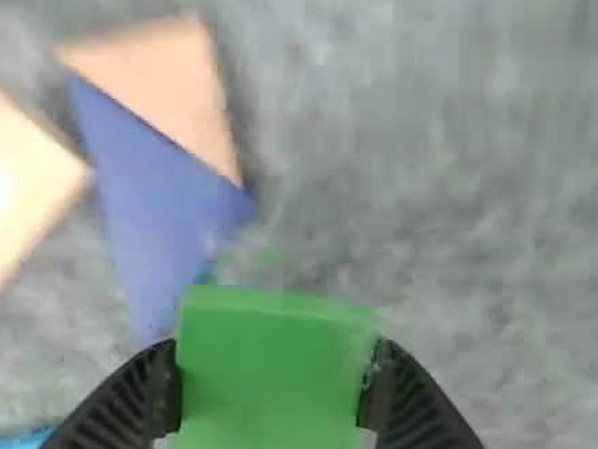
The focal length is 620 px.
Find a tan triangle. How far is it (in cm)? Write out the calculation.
Location: (162, 78)
Edge pixels: (145, 121), (208, 31)
Apparent size = sqrt((208 - 145)^2 + (121 - 31)^2) = 110 px
Actual size: about 2.6 cm
Depth = focal length * actual size / apparent size = 620 * 2.6 / 110 = 14.7 cm
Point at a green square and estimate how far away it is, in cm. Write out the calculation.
Location: (268, 379)
Edge pixels: (182, 374), (360, 393)
Apparent size = sqrt((360 - 182)^2 + (393 - 374)^2) = 179 px
Actual size: about 3.6 cm
Depth = focal length * actual size / apparent size = 620 * 3.6 / 179 = 12.5 cm
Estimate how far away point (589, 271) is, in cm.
16.4
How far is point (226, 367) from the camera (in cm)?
12.3
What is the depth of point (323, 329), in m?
0.12
